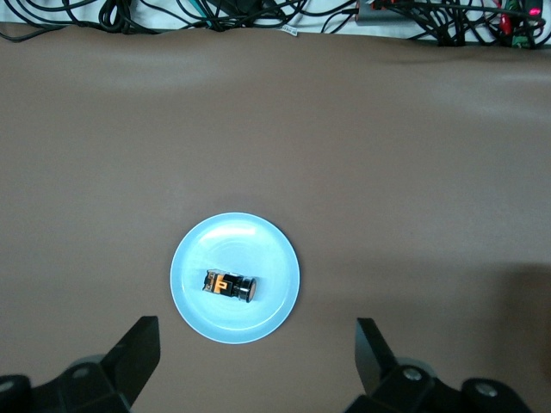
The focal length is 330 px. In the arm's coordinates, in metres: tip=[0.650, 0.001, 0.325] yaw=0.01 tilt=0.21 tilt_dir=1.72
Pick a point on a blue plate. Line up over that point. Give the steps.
Blue plate: pixel (238, 243)
Going straight down, the gripper lands at: (278, 279)
Error right in the image ≈ -0.059 m
Error up in the image ≈ 0.055 m
Image right, in the arm's axes = (cos(yaw), sin(yaw)) = (cos(0.01), sin(0.01)) = (1.000, 0.010)
Image up, in the arm's axes = (-sin(yaw), cos(yaw)) = (-0.010, 1.000)
Move = error right × image right + error up × image up = -0.059 × (1.000, 0.010) + 0.055 × (-0.010, 1.000) = (-0.060, 0.054) m
Target = tip + move = (0.650, 0.001) + (-0.060, 0.054) = (0.590, 0.055) m
Length of the move = √((-0.060)² + 0.054²) = 0.081 m
Lined up before the move (within 0.02 m)? 0.081 ≥ 0.02, so no
